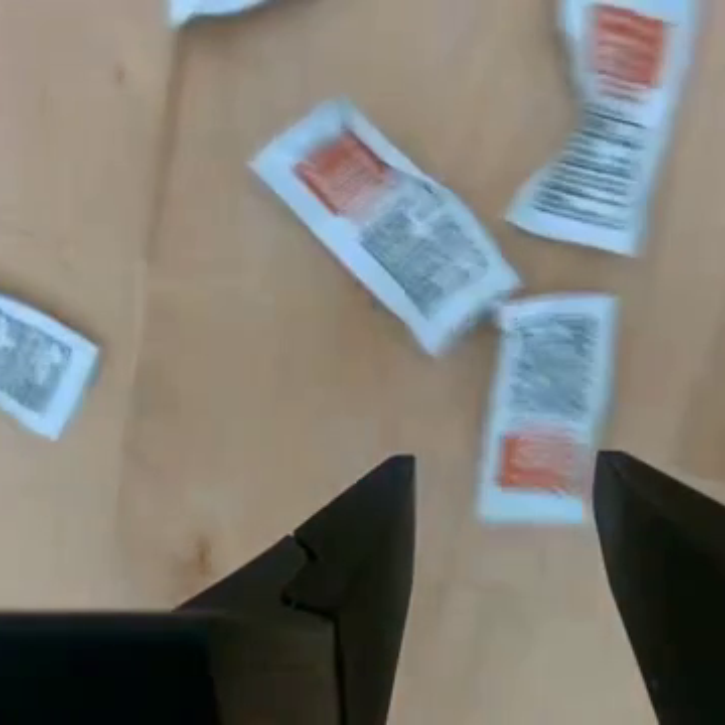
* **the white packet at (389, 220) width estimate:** 1 inch.
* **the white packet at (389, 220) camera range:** 6 inches.
